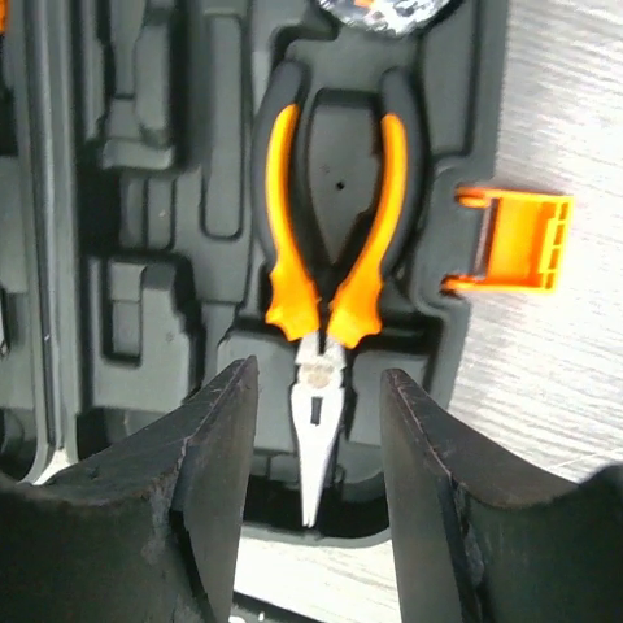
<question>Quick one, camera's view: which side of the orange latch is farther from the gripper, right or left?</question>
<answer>right</answer>
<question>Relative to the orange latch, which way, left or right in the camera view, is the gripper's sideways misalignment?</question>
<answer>left</answer>
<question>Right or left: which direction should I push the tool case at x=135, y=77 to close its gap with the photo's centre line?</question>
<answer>right</answer>
